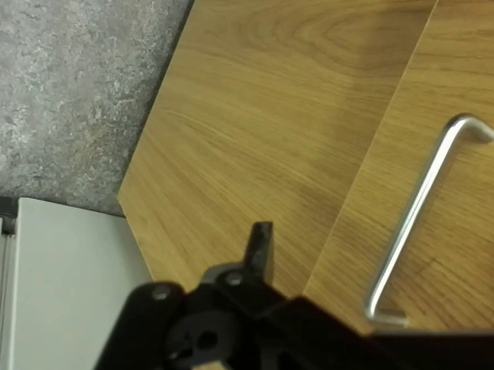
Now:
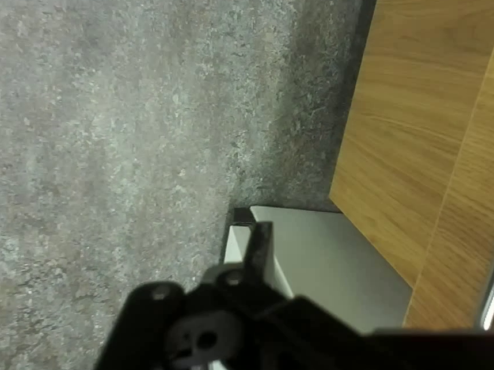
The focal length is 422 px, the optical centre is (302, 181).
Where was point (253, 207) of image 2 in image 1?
[23, 198]
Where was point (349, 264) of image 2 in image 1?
[116, 271]
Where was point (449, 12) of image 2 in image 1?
[244, 10]
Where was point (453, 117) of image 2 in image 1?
[227, 111]
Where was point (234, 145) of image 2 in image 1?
[9, 120]
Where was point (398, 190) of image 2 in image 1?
[171, 186]
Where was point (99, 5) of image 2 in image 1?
out of view
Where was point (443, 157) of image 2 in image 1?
[212, 152]
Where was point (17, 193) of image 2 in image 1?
out of view
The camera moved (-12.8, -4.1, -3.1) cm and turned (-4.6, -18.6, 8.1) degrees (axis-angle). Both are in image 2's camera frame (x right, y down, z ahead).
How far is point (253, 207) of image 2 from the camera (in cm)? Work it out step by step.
Same point in image 1: (23, 198)
Lens distortion: small
Without the rotation = (23, 198) rotated by (4.6, 18.6, -8.1) degrees = (192, 189)
Parallax in x = 192 - 253 = -61 px
Pixels from centre = 192 - 302 = -110 px
Depth = (focal length × move right - pixels from centre × move ahead) / parallax = (422 × (-12.8) - (-110) × (-3.1)) / (-61) = (-5401.6 - 341) / (-61) = -5742.6 / (-61) = 94.1 cm
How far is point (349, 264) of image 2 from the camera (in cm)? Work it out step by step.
Same point in image 1: (116, 271)
Lens distortion: small
Without the rotation = (116, 271) rotated by (4.6, 18.6, -8.1) degrees = (275, 244)
Parallax in x = 275 - 349 = -74 px
Pixels from centre = 275 - 302 = -27 px
Depth = (focal length × move right - pixels from centre × move ahead) / parallax = (422 × (-12.8) - (-27) × (-3.1)) / (-74) = (-5401.6 - 83.7) / (-74) = -5485.3 / (-74) = 74.1 cm
